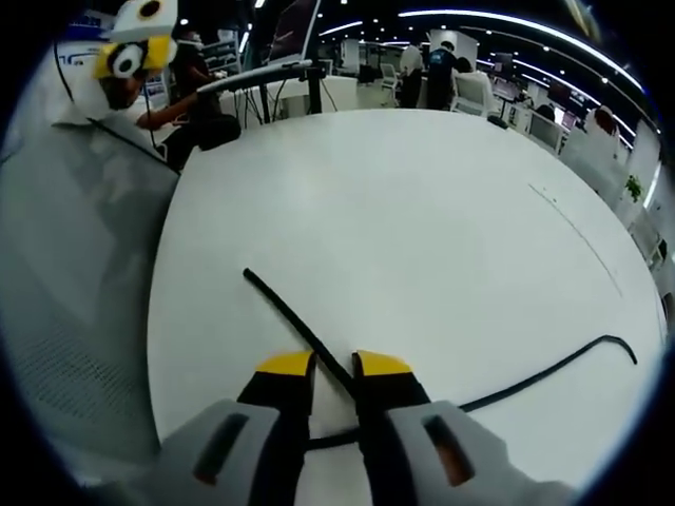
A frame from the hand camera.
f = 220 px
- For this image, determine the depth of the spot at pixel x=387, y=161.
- Looks like 294 millimeters.
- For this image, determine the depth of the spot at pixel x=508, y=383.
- Looks like 99 millimeters.
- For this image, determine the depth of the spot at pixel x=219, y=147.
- Looks like 389 millimeters.
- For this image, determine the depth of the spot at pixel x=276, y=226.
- Looks like 206 millimeters.
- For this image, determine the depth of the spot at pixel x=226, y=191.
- Looks like 258 millimeters.
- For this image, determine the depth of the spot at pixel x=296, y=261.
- Looks like 176 millimeters.
